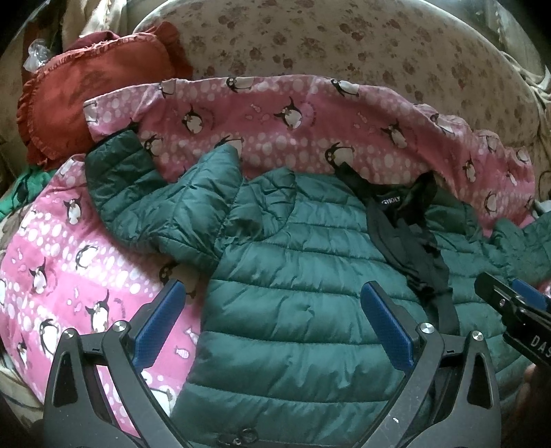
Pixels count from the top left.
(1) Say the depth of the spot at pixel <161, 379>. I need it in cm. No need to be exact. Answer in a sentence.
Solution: The depth is 13 cm.
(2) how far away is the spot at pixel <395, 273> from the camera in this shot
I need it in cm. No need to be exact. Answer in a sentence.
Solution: It's 20 cm away.
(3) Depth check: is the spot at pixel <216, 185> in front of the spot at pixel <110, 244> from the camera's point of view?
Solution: Yes.
